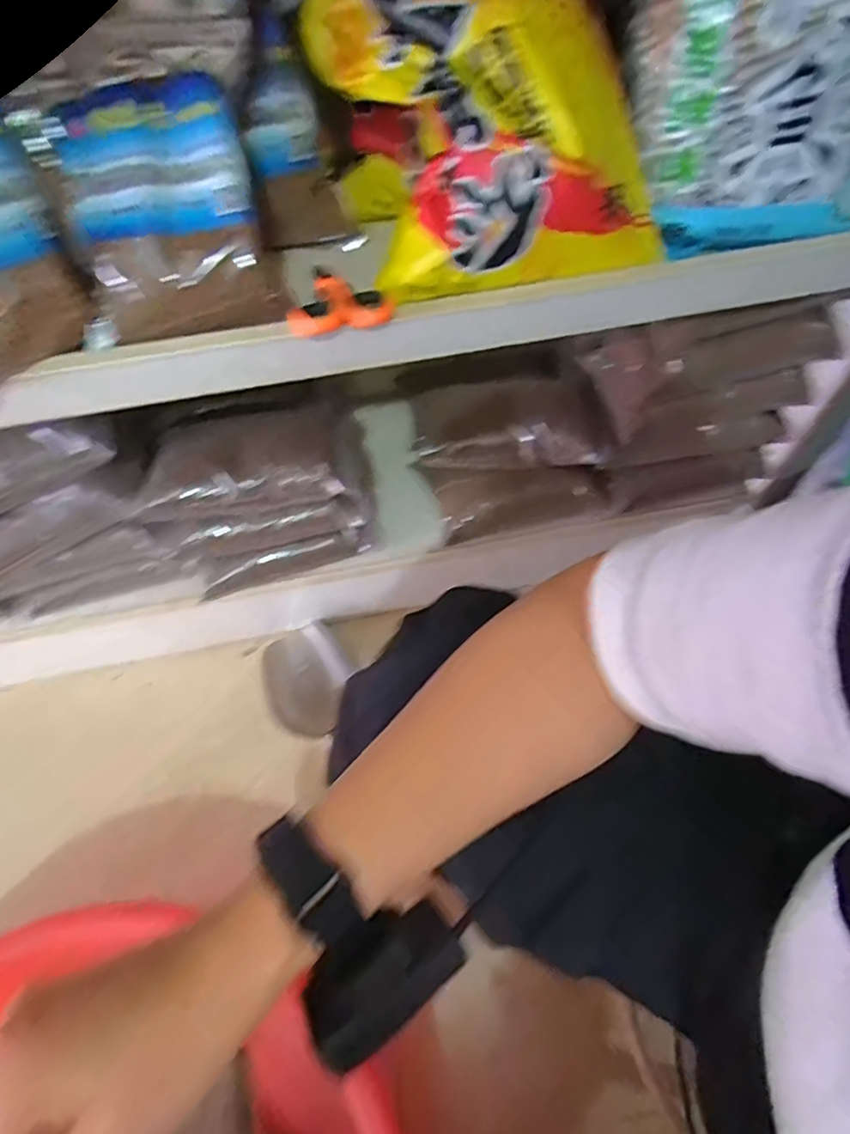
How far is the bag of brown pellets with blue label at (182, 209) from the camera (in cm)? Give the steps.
Edges: (125, 83), (198, 334)
Physical span ≈ 20.1 cm
Span in pixels = √((198 - 125)² + (334 - 83)²) = 261 px
Focal length ≈ 580 px
Distance from the camera = focal length · physical span / span in pixels = 580 · 20.1 / 261 = 44.7 cm
